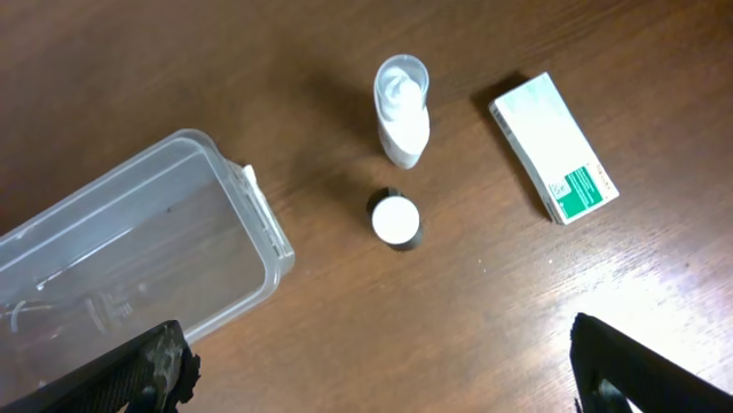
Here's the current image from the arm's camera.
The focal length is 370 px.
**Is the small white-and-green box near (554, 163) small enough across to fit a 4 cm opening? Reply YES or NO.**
NO

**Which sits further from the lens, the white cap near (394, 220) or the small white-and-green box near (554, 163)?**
small white-and-green box

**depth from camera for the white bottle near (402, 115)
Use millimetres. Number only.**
233

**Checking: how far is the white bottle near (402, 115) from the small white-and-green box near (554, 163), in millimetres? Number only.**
158

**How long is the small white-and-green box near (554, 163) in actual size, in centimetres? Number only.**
12.1

